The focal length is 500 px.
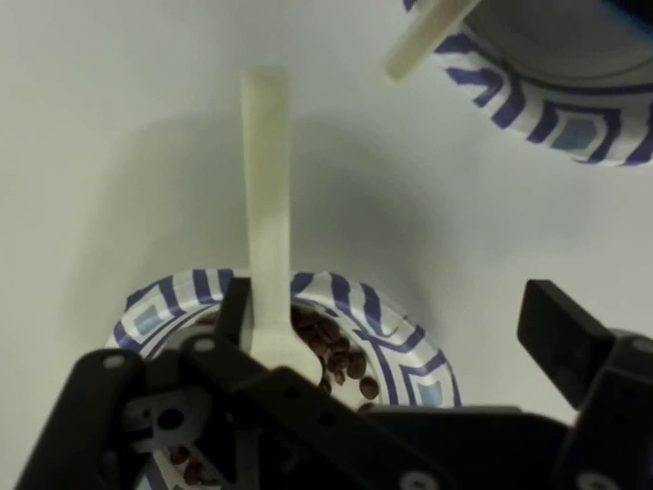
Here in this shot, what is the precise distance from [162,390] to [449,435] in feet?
0.20

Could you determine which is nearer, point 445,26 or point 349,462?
point 349,462

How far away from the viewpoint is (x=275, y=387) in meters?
0.09

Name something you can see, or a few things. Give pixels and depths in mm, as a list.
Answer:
- blue-patterned white paper bowl (413, 363): 174 mm
- cream-white plastic spoon (268, 218): 147 mm

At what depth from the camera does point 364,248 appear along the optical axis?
198mm

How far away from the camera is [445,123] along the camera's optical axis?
0.18 metres

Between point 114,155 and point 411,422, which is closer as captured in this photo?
point 411,422

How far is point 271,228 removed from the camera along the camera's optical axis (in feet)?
0.49

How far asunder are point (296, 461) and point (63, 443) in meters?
0.04

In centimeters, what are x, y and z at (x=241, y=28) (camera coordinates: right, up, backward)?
(-2.9, 7.5, -17.1)

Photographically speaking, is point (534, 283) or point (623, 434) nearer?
point (623, 434)

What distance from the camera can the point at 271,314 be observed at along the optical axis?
0.517 feet

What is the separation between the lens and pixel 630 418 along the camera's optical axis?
89 mm

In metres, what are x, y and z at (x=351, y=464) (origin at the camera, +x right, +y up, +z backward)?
(0.003, -0.032, -0.073)

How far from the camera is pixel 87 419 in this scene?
0.09 metres

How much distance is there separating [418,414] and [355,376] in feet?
0.38

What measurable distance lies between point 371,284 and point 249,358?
10.0 centimetres

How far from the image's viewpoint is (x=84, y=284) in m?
0.20
